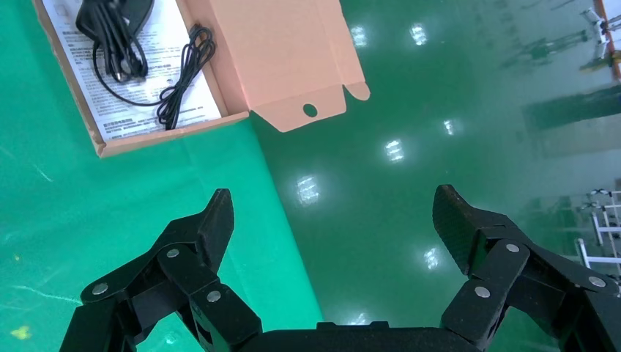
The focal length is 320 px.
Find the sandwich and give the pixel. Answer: sandwich not visible
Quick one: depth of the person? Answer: person not visible
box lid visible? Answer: yes
